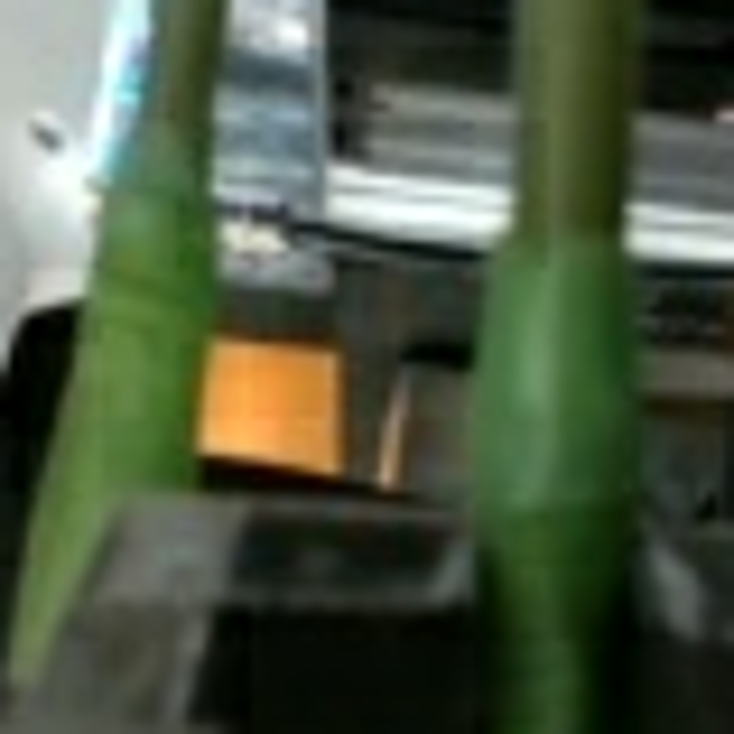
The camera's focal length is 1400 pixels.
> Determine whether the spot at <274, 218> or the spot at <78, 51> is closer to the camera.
spot at <78, 51>
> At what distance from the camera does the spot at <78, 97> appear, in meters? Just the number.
0.42
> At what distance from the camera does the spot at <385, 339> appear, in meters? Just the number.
2.20
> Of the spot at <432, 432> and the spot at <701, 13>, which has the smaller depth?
spot at <701, 13>
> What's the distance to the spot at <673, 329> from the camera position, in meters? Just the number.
1.52
